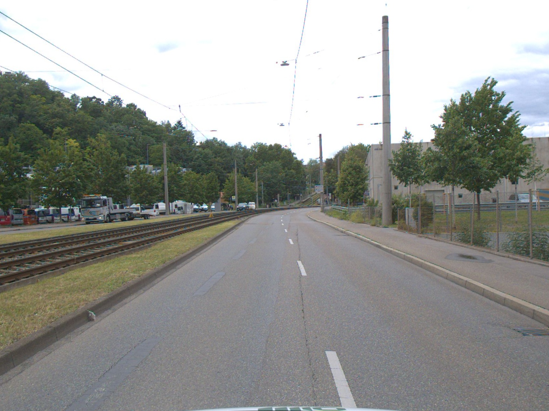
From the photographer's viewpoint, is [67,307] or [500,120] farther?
[500,120]

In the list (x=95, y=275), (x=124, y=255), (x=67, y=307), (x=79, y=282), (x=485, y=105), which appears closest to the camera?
(x=67, y=307)

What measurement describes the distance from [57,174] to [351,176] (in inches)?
1226

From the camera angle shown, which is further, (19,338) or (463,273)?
(463,273)

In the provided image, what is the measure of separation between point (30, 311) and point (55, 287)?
2251 millimetres

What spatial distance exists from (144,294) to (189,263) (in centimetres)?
459

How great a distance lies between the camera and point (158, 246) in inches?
762

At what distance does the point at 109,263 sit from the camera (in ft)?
45.2

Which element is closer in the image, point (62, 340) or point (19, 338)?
point (19, 338)

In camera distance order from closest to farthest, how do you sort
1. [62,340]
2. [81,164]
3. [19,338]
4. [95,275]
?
[19,338] < [62,340] < [95,275] < [81,164]

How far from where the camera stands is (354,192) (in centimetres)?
5821

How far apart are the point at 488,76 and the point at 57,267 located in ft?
99.1

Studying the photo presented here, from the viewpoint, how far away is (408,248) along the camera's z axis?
17216mm

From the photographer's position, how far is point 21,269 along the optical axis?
46.4ft

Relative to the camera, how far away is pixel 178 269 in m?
12.8

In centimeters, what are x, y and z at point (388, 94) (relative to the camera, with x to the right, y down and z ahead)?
(707, -659, 3429)

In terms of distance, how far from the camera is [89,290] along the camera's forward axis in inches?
363

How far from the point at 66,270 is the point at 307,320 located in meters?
6.98

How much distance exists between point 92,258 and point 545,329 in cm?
1243

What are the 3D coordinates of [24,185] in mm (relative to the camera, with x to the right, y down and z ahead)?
(-21574, -1655, 47651)

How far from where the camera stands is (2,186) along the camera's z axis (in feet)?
150

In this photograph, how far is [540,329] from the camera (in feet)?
23.1

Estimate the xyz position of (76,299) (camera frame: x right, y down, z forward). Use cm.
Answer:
(-297, 135, 831)
